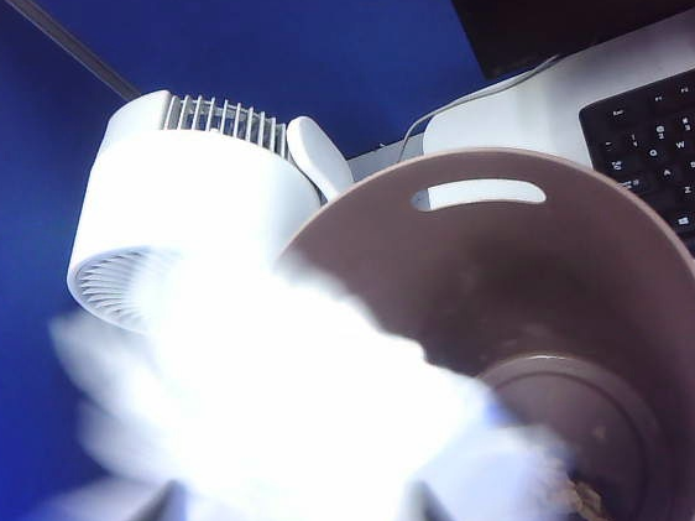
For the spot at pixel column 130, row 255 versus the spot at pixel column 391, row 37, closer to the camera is the spot at pixel column 130, row 255.
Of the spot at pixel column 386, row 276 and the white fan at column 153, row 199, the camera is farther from the white fan at column 153, row 199.
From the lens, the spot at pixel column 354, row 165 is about 70.9 cm away.
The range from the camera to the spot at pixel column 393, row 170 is 27.0 cm.
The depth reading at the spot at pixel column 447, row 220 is 31.0 cm.
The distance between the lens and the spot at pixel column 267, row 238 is 41.5 cm.
